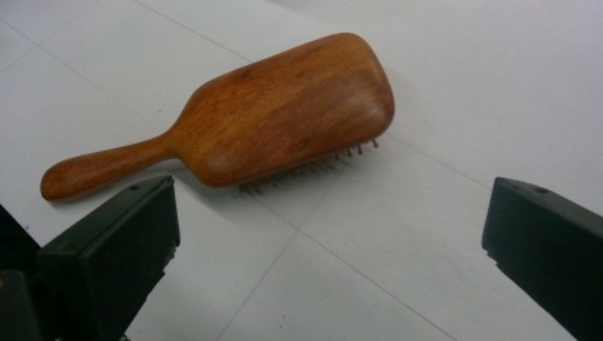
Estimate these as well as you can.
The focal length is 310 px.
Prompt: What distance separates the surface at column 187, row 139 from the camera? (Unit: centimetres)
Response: 18.9

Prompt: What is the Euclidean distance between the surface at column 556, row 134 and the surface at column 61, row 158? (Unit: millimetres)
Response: 361

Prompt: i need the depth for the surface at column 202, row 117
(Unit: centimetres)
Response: 19.0

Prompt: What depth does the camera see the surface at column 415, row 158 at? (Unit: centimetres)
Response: 21.3

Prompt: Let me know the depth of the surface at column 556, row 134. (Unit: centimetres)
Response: 21.3

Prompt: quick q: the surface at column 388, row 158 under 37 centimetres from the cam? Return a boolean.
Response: True

